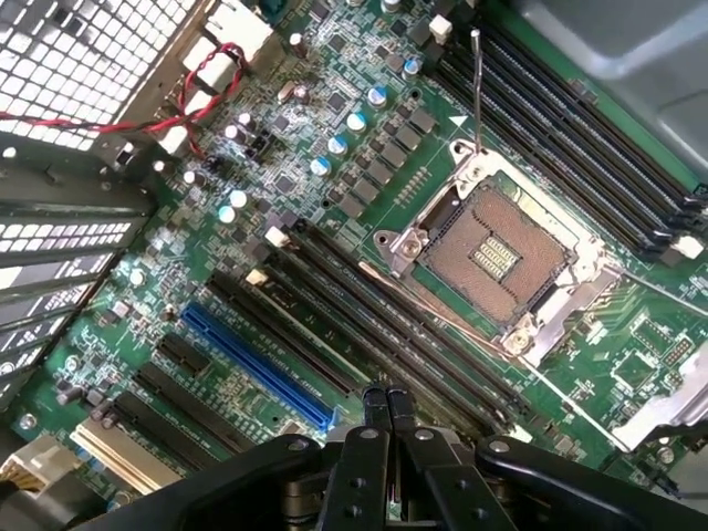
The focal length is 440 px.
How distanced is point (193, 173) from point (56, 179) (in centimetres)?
5.6

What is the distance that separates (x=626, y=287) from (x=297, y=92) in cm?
18.2

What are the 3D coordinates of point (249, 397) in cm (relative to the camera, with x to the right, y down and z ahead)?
(-5.4, 6.6, 22.4)

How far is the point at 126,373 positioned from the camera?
0.22 m

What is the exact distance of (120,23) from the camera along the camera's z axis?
142 mm

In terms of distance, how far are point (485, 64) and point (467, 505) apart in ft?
0.62

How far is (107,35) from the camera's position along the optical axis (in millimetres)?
141

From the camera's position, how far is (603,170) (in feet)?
0.67

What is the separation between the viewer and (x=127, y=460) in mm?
214

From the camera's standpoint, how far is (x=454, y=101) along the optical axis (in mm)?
204

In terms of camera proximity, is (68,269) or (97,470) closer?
(68,269)

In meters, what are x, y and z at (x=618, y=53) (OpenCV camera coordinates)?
(0.111, -0.090, 0.179)

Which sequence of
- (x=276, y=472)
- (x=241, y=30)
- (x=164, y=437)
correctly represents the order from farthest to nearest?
(x=164, y=437)
(x=241, y=30)
(x=276, y=472)

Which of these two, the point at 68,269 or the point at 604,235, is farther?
the point at 604,235

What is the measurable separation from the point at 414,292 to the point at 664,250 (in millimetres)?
112

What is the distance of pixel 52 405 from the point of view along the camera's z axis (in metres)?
0.23

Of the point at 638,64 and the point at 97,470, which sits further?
the point at 97,470

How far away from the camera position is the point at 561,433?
8.64 inches

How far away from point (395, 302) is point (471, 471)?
0.12 m

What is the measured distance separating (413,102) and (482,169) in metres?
0.05

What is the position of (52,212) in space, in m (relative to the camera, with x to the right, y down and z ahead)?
(-0.103, -0.020, 0.147)

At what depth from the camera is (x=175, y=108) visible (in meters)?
0.20

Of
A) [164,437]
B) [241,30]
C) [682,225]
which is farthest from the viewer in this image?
[164,437]
